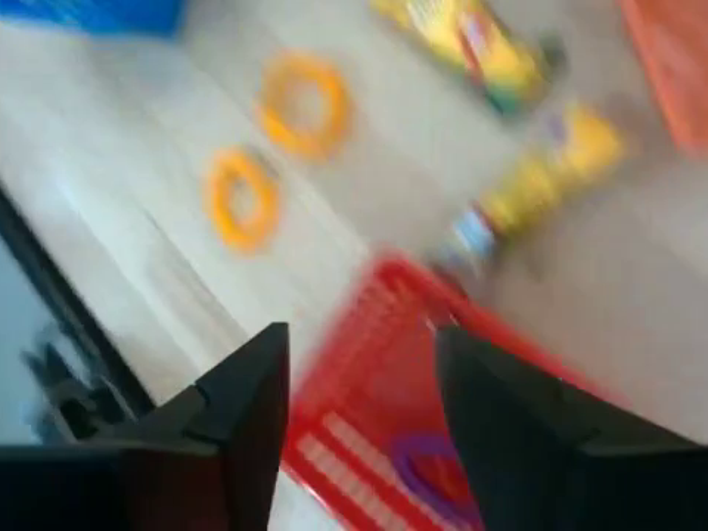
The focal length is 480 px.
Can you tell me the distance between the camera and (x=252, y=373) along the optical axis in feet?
0.253

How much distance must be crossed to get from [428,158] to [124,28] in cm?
18.4

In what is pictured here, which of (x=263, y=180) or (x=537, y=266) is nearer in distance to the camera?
(x=537, y=266)

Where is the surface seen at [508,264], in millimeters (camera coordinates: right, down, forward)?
(72, 0, 229)

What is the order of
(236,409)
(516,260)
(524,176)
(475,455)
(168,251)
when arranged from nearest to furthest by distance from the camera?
(236,409) → (475,455) → (524,176) → (516,260) → (168,251)

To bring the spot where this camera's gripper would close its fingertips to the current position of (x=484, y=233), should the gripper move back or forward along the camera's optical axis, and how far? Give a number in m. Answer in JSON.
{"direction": "forward", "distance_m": 0.101}

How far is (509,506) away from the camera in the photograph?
7.7 centimetres

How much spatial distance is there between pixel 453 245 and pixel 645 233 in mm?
80

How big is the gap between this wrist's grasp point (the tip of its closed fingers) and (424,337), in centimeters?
13.8

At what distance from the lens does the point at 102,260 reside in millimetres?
326

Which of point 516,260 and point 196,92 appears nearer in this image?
point 516,260

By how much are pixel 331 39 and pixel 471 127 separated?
90 mm

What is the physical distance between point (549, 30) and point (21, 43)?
368 millimetres

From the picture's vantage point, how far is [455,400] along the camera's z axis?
9.6 centimetres

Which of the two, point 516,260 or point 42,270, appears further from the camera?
point 42,270

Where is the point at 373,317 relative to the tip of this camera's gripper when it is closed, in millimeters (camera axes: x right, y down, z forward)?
(6, 7, 122)

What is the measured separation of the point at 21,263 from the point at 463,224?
1.104 ft

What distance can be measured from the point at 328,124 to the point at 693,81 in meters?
0.161

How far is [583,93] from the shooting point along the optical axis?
0.214 meters

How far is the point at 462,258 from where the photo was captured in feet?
0.778

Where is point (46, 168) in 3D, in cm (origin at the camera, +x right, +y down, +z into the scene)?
(-23.0, -7.2, 34.2)

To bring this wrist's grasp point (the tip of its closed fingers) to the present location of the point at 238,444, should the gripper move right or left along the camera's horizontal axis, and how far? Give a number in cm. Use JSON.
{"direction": "left", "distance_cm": 1.9}

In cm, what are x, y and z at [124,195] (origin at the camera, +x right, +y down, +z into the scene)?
(-15.6, -4.7, 31.5)

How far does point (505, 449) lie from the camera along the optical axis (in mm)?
77

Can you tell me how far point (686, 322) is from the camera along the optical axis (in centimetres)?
20.6

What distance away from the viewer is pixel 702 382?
0.205 m

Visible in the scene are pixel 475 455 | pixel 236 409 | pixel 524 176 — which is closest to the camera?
pixel 236 409
